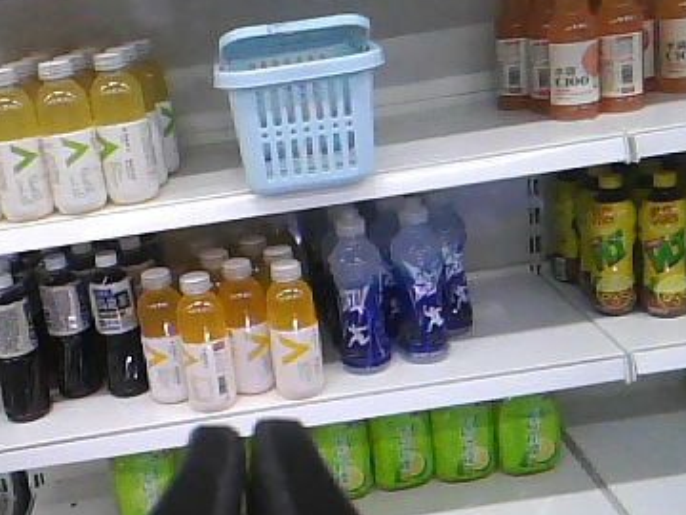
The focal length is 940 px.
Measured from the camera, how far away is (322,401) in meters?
1.25

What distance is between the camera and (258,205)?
1142 mm

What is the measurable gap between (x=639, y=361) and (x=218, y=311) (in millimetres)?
562

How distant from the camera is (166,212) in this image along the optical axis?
3.711ft

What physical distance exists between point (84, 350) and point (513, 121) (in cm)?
68.7

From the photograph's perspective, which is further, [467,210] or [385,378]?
[467,210]

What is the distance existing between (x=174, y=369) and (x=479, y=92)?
2.157 feet

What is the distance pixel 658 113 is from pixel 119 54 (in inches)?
27.73

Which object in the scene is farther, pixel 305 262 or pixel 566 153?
pixel 305 262

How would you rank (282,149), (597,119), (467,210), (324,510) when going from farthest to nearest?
(467,210) > (597,119) > (282,149) > (324,510)

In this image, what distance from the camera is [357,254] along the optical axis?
1.27m

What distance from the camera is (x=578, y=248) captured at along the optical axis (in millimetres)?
1499

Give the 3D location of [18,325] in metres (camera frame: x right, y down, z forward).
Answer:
(-0.436, 0.092, 1.229)

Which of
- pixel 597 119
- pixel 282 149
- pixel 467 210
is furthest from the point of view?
pixel 467 210

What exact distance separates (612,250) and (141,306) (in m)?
0.67

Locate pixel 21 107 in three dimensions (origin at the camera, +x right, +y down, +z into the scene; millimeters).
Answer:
(-381, -178, 1084)

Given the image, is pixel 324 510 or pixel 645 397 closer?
pixel 324 510

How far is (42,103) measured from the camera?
3.563 ft

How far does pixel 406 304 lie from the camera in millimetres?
1314

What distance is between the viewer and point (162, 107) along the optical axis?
4.089ft

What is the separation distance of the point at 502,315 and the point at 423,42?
17.21 inches

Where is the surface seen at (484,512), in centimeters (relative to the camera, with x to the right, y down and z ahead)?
(20.7, 37.6, 142.5)

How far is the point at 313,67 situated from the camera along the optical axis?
41.42 inches
